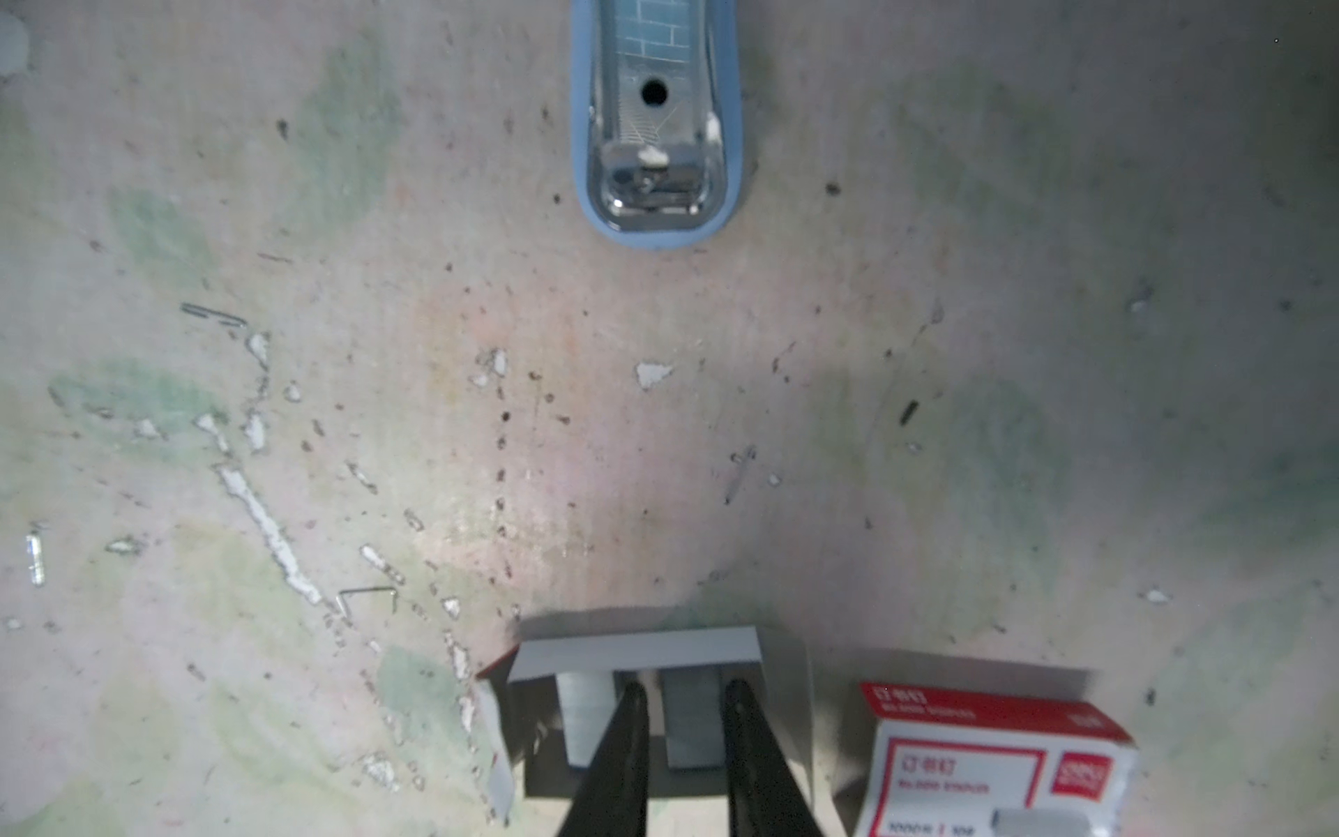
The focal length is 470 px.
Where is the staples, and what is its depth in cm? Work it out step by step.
Position in the image: (688, 716)
Endpoints: (690, 667), (694, 769)
Apparent span = √((694 − 690)² + (769 − 667)²) = 102 px
Physical span ≈ 2.1 cm
Distance = focal length × physical span ÷ apparent span = 470 × 2.1 ÷ 102 = 9.7 cm
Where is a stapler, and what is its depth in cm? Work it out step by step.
Position in the image: (657, 123)
Endpoints: (571, 124), (742, 124)
Apparent span = 742 − 571 = 171 px
Physical span ≈ 2.9 cm
Distance = focal length × physical span ÷ apparent span = 470 × 2.9 ÷ 171 = 8.0 cm
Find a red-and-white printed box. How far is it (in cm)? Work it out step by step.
Position in the image: (992, 768)
Endpoints: (872, 759), (1132, 770)
Apparent span = √((1132 − 872)² + (770 − 759)²) = 260 px
Physical span ≈ 5.2 cm
Distance = focal length × physical span ÷ apparent span = 470 × 5.2 ÷ 260 = 9.4 cm
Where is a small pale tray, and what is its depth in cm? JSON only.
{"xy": [636, 646], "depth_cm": 9.9}
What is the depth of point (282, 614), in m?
0.10
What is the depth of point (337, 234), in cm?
8.8
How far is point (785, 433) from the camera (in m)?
0.09
